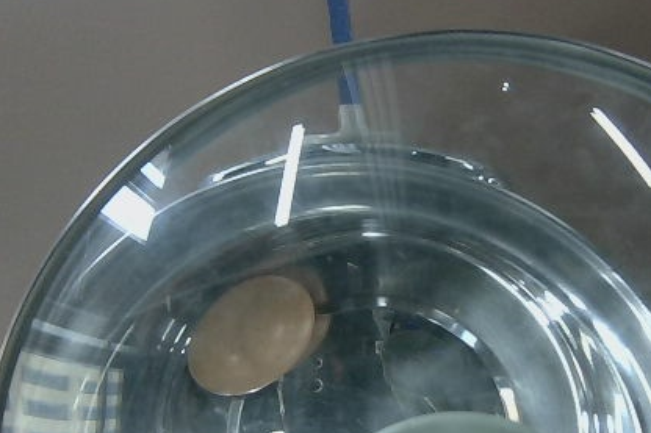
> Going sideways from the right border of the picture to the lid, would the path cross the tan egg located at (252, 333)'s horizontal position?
no
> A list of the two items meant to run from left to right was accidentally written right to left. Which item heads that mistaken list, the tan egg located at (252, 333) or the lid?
the lid
